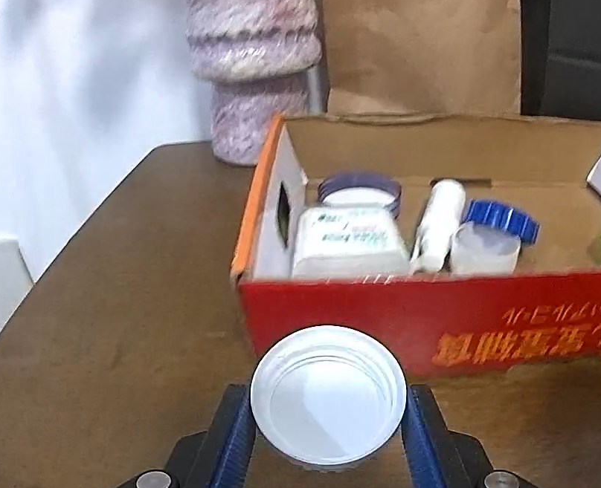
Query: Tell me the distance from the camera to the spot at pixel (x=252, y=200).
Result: 241 mm, roughly.
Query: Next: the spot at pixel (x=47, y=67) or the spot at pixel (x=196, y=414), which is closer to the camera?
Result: The spot at pixel (x=196, y=414) is in front.
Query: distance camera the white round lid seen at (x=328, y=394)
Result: I'd estimate 111 mm.
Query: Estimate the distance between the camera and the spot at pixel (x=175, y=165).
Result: Maybe 482 mm.
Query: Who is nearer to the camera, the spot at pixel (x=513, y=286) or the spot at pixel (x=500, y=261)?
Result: Pretty sure it's the spot at pixel (x=513, y=286).
